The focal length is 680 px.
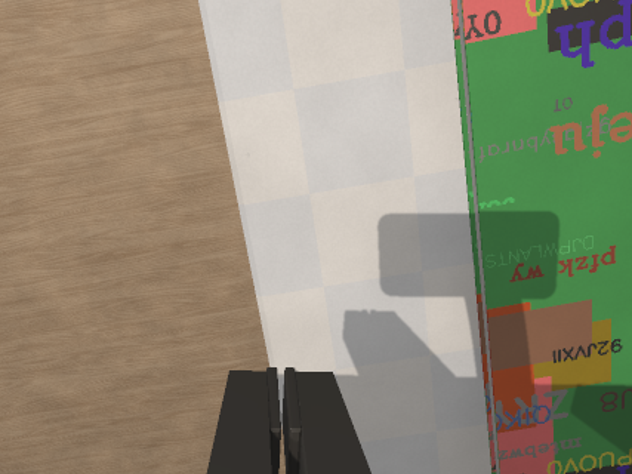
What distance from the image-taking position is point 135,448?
1248mm

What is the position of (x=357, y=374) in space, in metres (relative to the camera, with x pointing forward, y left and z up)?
(0.238, -0.014, -0.048)

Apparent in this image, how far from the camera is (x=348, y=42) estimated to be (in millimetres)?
196

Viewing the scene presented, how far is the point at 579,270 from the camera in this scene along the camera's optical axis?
0.711ft

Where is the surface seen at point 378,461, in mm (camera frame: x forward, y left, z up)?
(253, -23, -83)

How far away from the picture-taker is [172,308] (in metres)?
1.147

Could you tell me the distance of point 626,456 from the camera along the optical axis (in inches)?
9.68

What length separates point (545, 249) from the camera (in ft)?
0.699

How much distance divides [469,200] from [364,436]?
0.094 m

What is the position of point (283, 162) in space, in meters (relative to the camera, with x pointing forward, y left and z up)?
(0.208, 0.010, 0.023)

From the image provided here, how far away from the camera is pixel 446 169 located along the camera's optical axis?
0.213 metres

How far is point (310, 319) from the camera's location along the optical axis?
0.749 feet

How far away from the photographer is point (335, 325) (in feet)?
0.755
